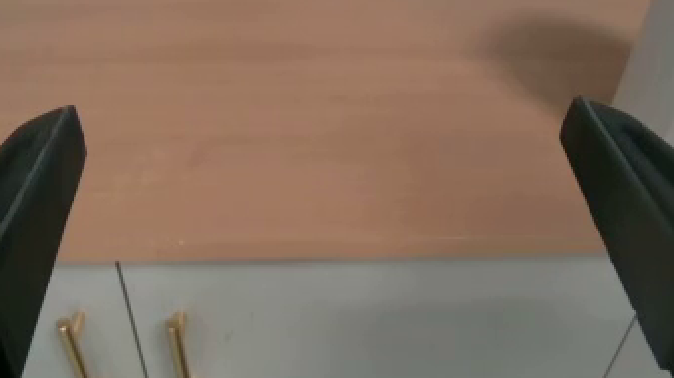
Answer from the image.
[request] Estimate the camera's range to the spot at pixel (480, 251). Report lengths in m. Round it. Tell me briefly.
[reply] The z-distance from the camera to the spot at pixel (480, 251) is 0.45 m.
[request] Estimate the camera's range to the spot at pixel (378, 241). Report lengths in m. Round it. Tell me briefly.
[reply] The z-distance from the camera to the spot at pixel (378, 241) is 0.44 m.
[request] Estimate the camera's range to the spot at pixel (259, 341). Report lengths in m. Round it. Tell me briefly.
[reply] The z-distance from the camera to the spot at pixel (259, 341) is 0.51 m.
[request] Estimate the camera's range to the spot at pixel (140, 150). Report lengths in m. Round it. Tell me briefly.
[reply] The z-distance from the camera to the spot at pixel (140, 150) is 0.50 m.
